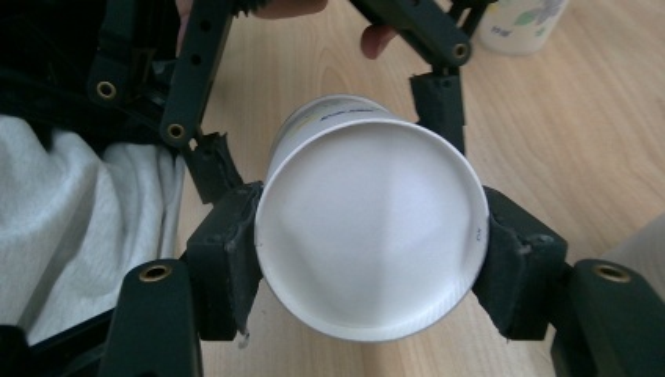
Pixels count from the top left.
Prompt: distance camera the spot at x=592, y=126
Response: Its depth is about 235 millimeters.

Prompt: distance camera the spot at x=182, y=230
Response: Its depth is about 242 millimeters.

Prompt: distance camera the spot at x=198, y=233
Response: Its depth is about 72 millimeters.

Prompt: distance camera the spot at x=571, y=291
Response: Its depth is about 65 millimeters.

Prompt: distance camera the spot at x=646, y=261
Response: Its depth is about 143 millimeters.

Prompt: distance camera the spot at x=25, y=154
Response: Its depth is about 218 millimeters.

